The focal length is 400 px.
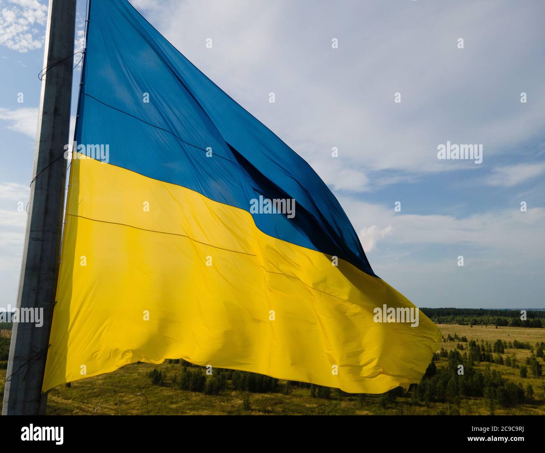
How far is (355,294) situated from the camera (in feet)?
19.4

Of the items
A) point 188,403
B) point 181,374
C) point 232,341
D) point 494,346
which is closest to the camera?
point 232,341

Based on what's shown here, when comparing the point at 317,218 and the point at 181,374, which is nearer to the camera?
the point at 317,218

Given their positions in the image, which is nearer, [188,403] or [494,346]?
[188,403]

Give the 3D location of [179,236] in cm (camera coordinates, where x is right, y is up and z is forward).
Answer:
(-133, -14, 572)

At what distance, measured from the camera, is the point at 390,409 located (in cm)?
2356

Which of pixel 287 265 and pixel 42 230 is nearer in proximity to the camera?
pixel 42 230

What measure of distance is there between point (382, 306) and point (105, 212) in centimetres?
415

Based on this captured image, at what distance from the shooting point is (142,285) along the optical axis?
5.32m

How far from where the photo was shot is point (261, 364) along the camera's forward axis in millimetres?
5398

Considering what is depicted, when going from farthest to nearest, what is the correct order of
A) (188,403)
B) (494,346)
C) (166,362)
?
1. (494,346)
2. (166,362)
3. (188,403)

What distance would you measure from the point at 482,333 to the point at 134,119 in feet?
275

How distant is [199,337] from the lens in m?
5.39

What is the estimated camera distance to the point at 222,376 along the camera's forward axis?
2989 cm

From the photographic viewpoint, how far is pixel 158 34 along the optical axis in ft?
19.7

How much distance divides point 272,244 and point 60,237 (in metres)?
2.84

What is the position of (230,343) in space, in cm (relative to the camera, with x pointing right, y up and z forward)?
(-56, -157, 539)

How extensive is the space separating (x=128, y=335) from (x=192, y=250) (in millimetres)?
1423

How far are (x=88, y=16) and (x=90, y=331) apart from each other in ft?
13.3

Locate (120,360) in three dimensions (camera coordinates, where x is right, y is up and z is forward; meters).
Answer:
(-1.84, -1.63, 4.89)

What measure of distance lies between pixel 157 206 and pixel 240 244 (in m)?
1.32

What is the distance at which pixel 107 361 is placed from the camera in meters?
4.79

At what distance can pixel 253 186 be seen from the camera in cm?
631
